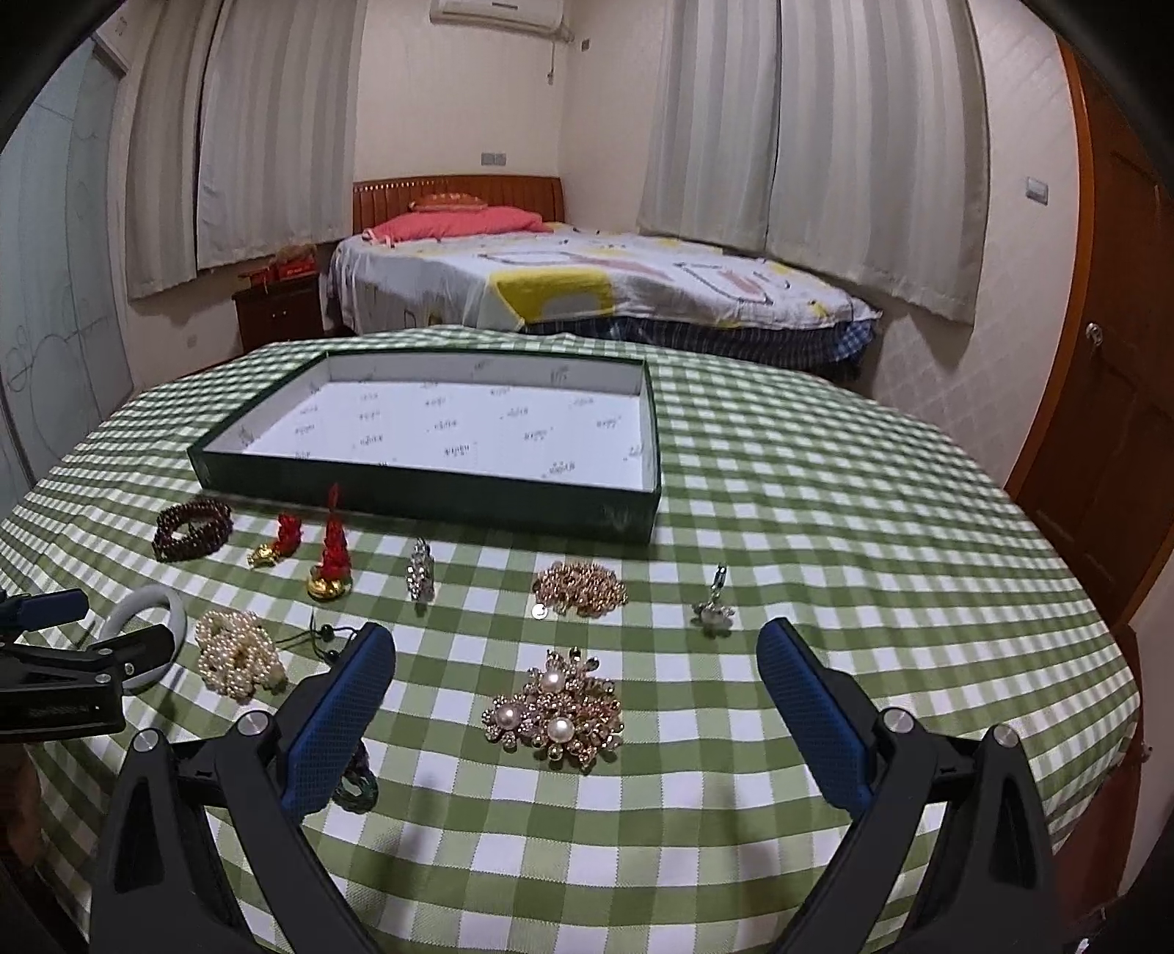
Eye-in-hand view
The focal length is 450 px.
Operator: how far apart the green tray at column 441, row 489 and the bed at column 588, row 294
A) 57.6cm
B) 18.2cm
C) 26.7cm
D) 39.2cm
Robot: A) 57.6cm
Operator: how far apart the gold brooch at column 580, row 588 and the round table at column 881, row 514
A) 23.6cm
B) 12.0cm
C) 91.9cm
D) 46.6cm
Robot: A) 23.6cm
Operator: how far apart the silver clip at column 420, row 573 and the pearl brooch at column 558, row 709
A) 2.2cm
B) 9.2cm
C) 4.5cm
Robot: B) 9.2cm
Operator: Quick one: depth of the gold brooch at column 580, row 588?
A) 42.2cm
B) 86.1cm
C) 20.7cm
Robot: C) 20.7cm
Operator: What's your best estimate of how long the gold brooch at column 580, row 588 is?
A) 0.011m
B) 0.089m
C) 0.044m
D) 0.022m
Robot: C) 0.044m
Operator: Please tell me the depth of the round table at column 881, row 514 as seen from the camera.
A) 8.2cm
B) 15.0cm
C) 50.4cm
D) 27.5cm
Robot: D) 27.5cm
